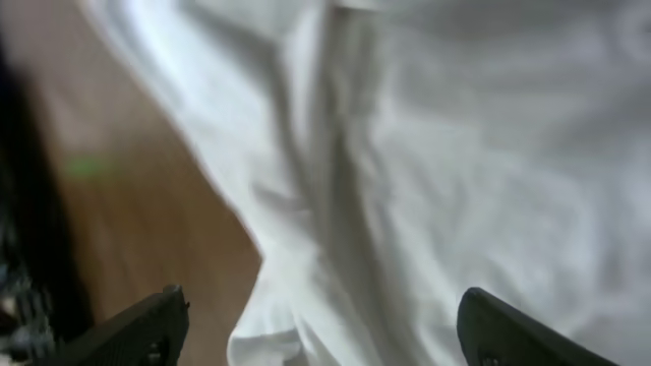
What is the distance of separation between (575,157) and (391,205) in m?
0.075

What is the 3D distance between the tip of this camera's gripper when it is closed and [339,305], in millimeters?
55

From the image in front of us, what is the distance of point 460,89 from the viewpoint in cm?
14.1

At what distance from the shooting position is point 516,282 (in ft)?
0.452

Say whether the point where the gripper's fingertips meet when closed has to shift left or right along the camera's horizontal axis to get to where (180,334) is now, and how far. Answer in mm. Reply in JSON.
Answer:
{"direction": "left", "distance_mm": 39}

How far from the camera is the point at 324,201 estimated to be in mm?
156

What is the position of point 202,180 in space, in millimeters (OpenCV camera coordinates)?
(-76, -1, 209)

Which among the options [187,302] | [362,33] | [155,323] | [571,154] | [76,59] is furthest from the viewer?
[76,59]

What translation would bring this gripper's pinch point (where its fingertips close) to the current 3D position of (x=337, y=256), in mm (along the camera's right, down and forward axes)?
(7, 0, 58)

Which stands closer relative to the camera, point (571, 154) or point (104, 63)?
point (571, 154)

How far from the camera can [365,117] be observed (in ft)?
0.523

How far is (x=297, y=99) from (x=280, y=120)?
0.013m

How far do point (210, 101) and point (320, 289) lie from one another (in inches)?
4.14

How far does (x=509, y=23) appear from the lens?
0.431 ft

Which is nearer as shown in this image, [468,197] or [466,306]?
[466,306]

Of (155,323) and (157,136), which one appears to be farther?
(157,136)

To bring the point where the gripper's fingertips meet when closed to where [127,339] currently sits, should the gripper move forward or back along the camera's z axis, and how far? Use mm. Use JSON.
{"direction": "back", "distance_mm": 28}

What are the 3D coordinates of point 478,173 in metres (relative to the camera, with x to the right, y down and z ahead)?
(0.067, -0.004, 0.141)

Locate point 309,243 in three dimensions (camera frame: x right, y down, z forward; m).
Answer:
(-0.006, 0.027, 0.145)

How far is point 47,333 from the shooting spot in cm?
25.9

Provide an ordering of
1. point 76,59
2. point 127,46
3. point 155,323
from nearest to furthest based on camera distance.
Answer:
1. point 155,323
2. point 127,46
3. point 76,59

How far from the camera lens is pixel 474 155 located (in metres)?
0.141

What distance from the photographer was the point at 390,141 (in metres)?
0.155

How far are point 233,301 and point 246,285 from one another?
0.016m

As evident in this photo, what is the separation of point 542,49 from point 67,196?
338 mm

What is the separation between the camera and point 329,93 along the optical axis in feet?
0.517

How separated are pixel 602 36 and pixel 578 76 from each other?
1.5 centimetres
